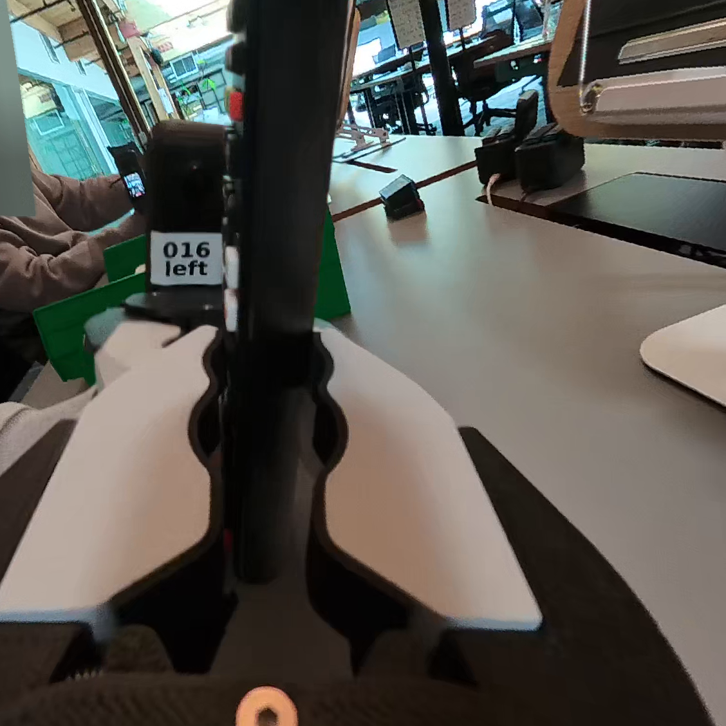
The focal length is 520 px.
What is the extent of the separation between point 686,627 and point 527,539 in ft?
0.472

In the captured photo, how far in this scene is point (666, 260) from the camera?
40.3 cm

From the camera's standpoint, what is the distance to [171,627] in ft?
0.227

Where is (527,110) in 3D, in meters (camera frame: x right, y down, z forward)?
(0.180, -0.295, 0.651)

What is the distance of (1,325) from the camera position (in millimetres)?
994

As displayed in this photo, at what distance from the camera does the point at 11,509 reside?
6.9 centimetres

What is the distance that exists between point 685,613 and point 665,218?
0.360 meters

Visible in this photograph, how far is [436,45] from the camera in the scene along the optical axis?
4.978 feet

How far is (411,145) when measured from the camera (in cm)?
117.2

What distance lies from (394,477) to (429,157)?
97.9 cm

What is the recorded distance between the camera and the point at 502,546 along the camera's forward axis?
3.09 inches

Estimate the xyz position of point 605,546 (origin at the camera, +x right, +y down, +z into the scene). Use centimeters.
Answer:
(8.8, 7.0, 21.8)

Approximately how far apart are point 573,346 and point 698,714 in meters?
0.294

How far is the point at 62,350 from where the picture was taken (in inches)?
17.22

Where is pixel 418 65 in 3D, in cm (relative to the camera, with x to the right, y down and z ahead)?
(36.0, -224.6, 405.6)

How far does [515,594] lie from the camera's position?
0.072 metres

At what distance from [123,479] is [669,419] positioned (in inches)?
10.22

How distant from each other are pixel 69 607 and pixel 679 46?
0.843 feet
